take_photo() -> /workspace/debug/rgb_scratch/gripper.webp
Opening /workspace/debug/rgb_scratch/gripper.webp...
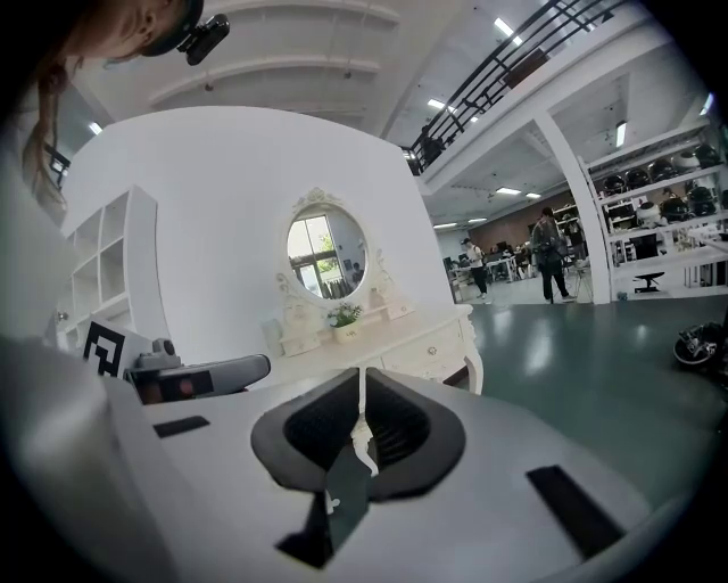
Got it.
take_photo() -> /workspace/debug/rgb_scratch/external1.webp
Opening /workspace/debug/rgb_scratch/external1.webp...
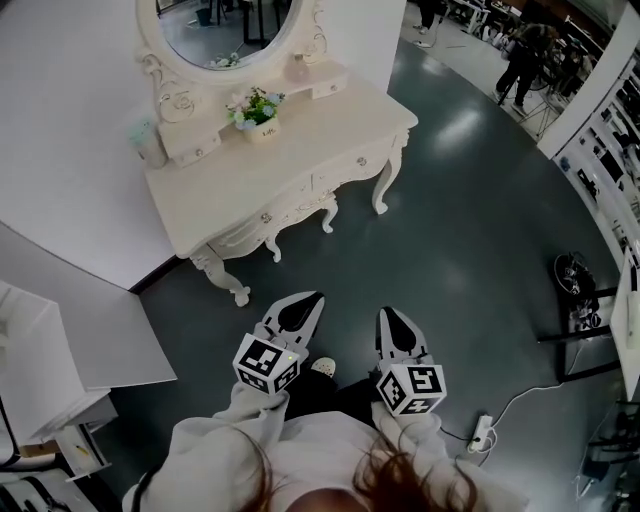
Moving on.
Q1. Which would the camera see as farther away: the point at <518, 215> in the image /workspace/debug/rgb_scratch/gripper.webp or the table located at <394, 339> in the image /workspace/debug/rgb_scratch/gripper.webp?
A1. the point at <518, 215> in the image /workspace/debug/rgb_scratch/gripper.webp

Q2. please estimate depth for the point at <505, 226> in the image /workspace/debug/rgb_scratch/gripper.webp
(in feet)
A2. approximately 14.6 ft

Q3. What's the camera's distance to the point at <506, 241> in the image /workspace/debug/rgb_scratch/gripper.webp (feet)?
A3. approximately 15.0 ft

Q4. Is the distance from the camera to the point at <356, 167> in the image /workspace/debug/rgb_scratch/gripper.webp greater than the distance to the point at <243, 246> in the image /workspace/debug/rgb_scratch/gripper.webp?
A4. yes

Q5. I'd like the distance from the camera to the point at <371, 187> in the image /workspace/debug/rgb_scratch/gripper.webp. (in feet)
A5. approximately 3.5 ft

